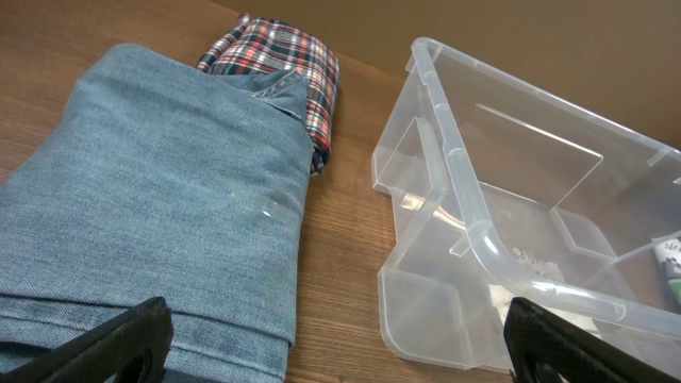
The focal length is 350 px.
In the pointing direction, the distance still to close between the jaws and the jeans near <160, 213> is 11cm.
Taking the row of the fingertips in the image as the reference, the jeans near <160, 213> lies above it.
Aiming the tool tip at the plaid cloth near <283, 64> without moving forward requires 6cm to the left and 3cm up.
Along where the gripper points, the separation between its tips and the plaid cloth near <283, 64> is 32cm.
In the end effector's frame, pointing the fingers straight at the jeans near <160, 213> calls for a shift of 11cm to the left and 3cm down.
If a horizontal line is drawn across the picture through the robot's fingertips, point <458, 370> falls below it.
